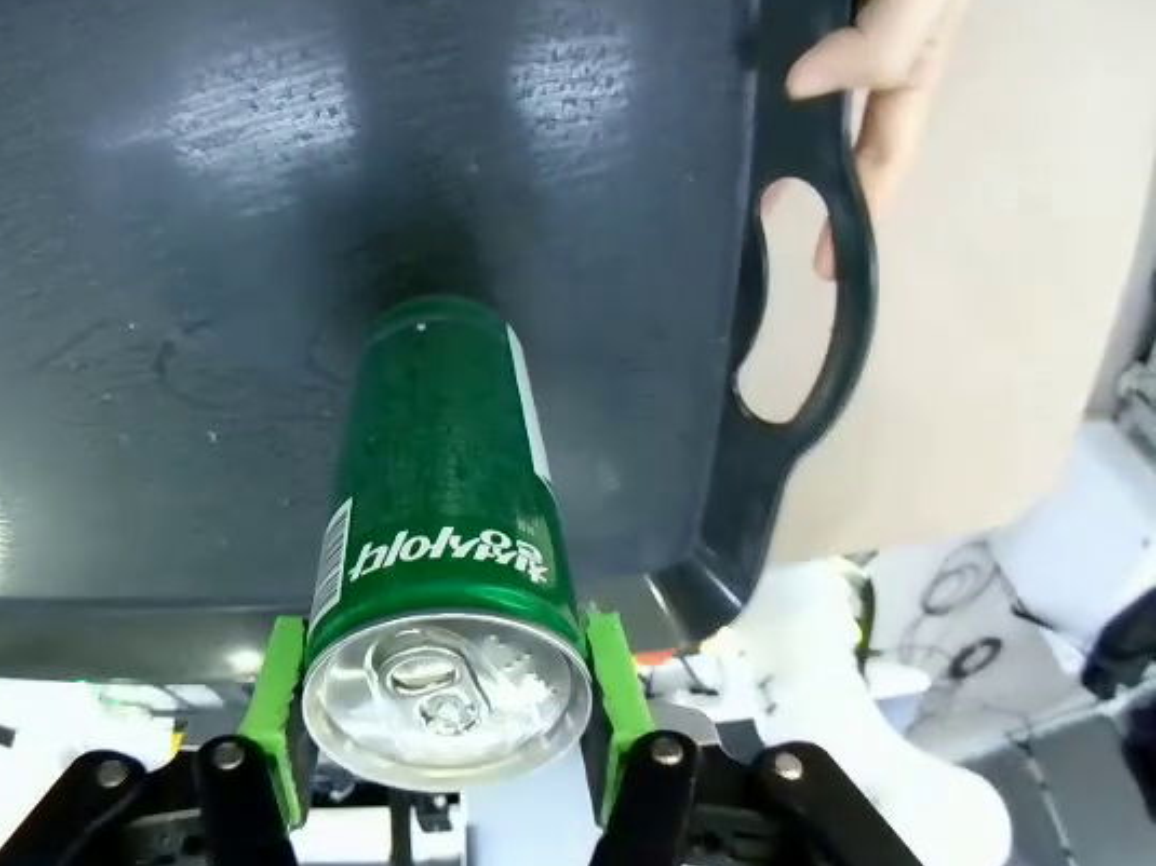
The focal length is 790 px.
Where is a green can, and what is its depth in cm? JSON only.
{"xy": [448, 679], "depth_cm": 11.7}
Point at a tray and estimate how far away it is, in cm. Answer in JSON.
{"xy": [126, 139], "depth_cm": 23.1}
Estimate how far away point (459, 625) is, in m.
0.11
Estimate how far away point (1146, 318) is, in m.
1.49
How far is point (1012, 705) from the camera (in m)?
2.44
